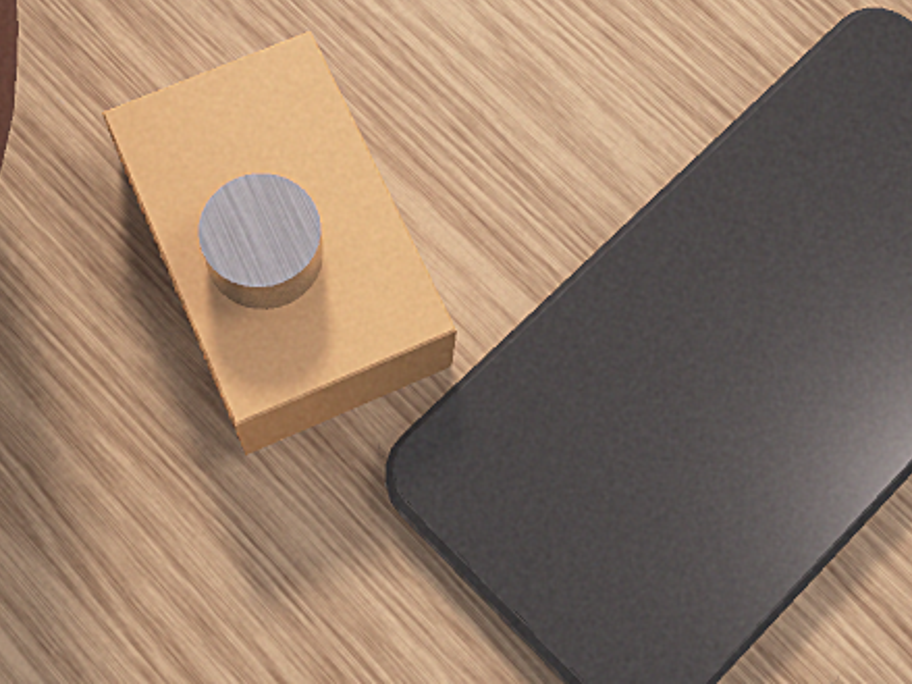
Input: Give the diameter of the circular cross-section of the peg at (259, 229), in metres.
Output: 0.023 meters
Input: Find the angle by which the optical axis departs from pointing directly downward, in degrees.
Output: 18°
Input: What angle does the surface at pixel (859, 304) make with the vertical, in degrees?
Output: 90°
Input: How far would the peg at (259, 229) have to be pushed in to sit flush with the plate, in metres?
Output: 0.013 meters
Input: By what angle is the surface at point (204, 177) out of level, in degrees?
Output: 0°
